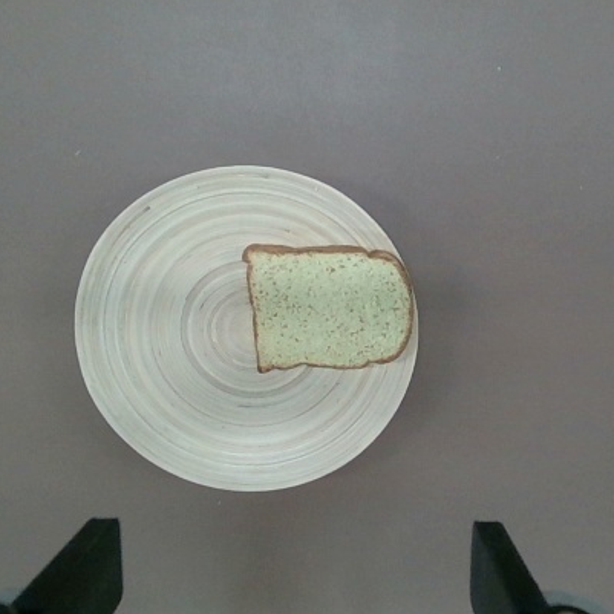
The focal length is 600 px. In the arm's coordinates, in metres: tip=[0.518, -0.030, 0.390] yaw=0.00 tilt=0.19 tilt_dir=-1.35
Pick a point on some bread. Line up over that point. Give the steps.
Bread: at (329, 307)
Spot straight below the gripper: (306, 267)
Offset right in the picture ≈ 0.020 m
Offset up in the picture ≈ -0.035 m
Picture right, in the arm's axes = (cos(yaw), sin(yaw)) = (cos(0.00), sin(0.00)) = (1.000, 0.000)
Picture up, in the arm's axes = (-sin(yaw), cos(yaw)) = (0.000, 1.000)
Move = offset right * picture right + offset up * picture up = 0.020 * (1.000, 0.000) + (-0.035) * (0.000, 1.000) = (0.020, -0.035) m
Goal = tip + move = (0.518, -0.030) + (0.020, -0.035) = (0.538, -0.065) m
Length of the move = sqrt(0.020^2 + (-0.035)^2) = 0.040 m
Lined up to begin with (within 0.02 m)? 0.040 >= 0.02, so no
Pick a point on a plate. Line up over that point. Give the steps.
Plate: at (172, 333)
Spot straight below the gripper: (306, 267)
Offset right in the picture ≈ -0.124 m
Offset up in the picture ≈ -0.063 m
Picture right, in the arm's axes = (cos(yaw), sin(yaw)) = (cos(0.00), sin(0.00)) = (1.000, 0.000)
Picture up, in the arm's axes = (-sin(yaw), cos(yaw)) = (0.000, 1.000)
Move = offset right * picture right + offset up * picture up = -0.124 * (1.000, 0.000) + (-0.063) * (0.000, 1.000) = (-0.124, -0.063) m
Goal = tip + move = (0.518, -0.030) + (-0.124, -0.063) = (0.394, -0.093) m
Length of the move = sqrt((-0.124)^2 + (-0.063)^2) = 0.139 m
Lined up to begin with (within 0.02 m)? 0.139 >= 0.02, so no
